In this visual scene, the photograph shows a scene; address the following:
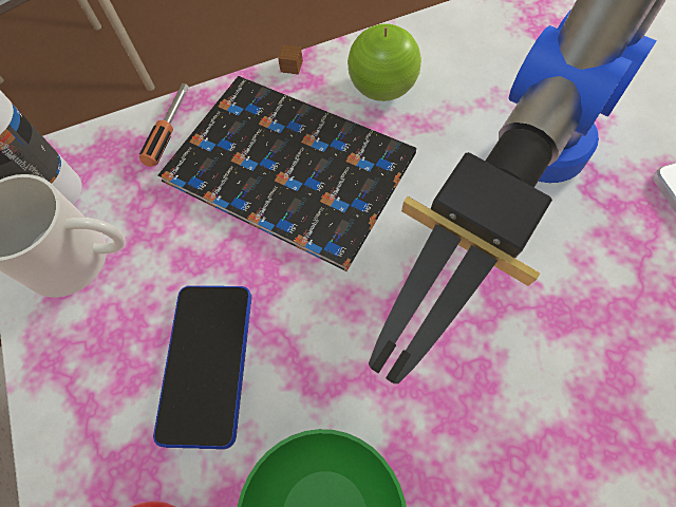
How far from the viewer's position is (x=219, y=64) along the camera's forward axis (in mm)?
1716

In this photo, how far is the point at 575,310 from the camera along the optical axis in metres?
0.451

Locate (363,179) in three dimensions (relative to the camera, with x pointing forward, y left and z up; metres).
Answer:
(0.508, -0.026, 0.075)

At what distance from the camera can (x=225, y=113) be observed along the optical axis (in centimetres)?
55.2

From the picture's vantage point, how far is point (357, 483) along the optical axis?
0.396m

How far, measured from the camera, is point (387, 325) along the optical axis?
0.344 m

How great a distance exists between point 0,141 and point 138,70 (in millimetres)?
1318

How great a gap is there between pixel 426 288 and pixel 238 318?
0.611ft

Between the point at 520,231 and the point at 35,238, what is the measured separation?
454mm

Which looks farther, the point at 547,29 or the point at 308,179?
the point at 308,179

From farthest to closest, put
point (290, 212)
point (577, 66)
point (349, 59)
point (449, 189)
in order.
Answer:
point (349, 59) > point (290, 212) > point (577, 66) > point (449, 189)

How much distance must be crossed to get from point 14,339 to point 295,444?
0.931ft

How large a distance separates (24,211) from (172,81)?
4.445 ft

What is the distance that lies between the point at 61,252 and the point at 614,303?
0.486 m

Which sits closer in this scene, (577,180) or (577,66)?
(577,66)

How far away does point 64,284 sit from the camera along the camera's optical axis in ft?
1.525

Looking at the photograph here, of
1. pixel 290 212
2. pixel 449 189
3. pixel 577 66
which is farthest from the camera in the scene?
pixel 290 212

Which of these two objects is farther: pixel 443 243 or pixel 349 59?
pixel 349 59

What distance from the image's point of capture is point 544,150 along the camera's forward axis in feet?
1.210

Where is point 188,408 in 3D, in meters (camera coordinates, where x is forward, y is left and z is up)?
(0.424, 0.125, -0.129)

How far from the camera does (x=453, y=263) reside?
476 mm

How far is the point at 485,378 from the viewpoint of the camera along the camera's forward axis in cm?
43.0

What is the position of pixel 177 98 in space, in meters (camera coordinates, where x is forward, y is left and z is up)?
(0.561, 0.177, 0.171)
